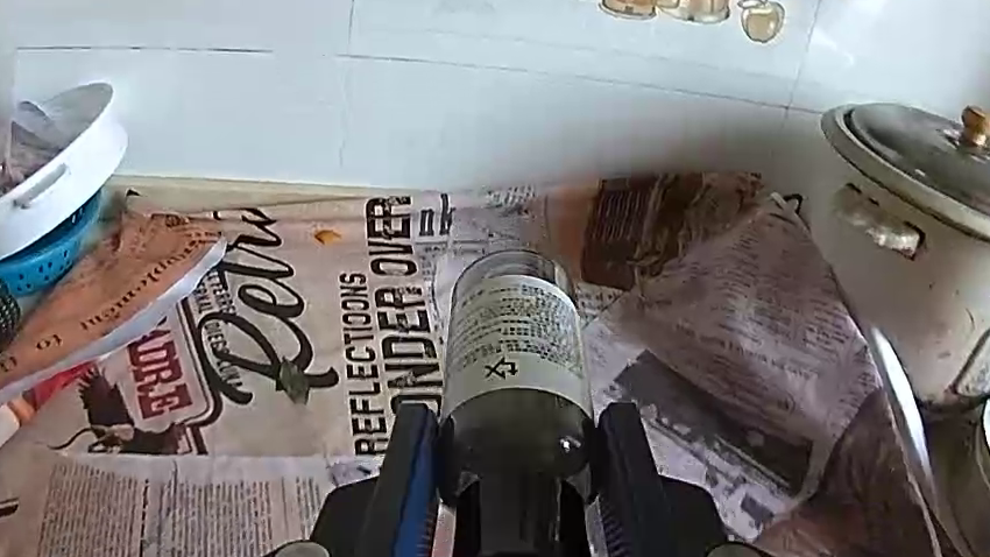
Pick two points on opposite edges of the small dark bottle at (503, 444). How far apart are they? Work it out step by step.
True size ~ 2.4 cm
Edges: (441, 446), (592, 442)
Size in pixels = sqrt((592 - 441)**2 + (446 - 442)**2) = 151 px
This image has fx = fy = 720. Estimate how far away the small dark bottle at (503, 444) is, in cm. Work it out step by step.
Distance from the camera = focal length * true size / size in pixels = 720 * 2.4 / 151 = 11.4 cm
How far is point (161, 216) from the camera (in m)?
0.57
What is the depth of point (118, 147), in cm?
49.1
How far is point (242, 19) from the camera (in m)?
0.54
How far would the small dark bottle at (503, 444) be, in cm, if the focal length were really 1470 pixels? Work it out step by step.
Distance from the camera = focal length * true size / size in pixels = 1470 * 2.4 / 151 = 23.4 cm
